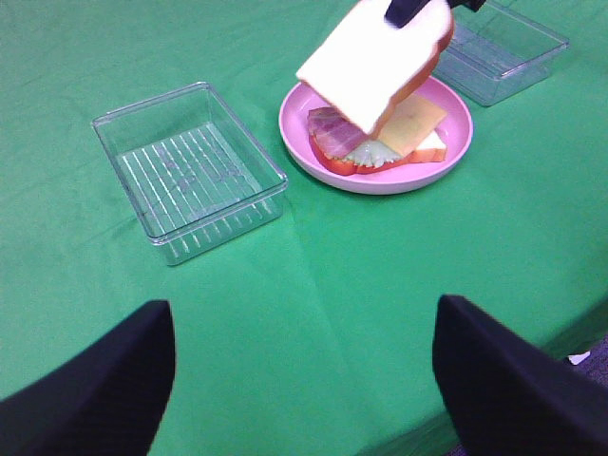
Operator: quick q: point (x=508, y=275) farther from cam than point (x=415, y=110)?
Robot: No.
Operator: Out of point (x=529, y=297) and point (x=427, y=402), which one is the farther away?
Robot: Point (x=529, y=297).
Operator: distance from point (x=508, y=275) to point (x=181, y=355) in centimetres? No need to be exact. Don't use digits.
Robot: Twenty-nine centimetres.
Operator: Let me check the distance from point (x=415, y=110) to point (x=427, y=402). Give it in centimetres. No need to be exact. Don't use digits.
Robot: Thirty-one centimetres.
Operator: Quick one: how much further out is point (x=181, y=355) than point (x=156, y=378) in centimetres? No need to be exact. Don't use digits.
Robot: Twenty-seven centimetres.
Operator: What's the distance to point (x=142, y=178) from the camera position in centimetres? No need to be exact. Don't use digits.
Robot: Fifty centimetres.
